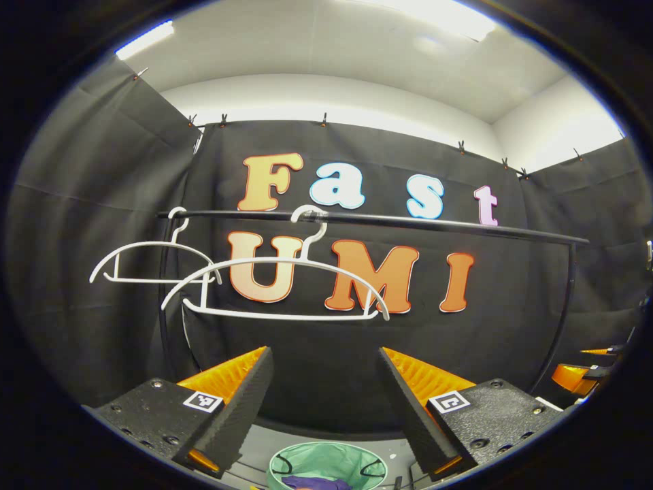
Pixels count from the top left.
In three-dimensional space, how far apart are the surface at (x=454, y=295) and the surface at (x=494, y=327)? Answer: 30.5 centimeters
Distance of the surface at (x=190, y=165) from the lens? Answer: 90.8 centimeters
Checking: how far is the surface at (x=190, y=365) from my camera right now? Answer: 72.7 centimeters
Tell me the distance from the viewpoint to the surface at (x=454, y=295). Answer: 81.9 centimeters
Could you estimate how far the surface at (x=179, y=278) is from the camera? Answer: 79.5 centimeters
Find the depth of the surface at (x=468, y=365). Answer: 72.8 centimeters
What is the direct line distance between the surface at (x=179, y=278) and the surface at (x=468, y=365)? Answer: 143.1 centimeters
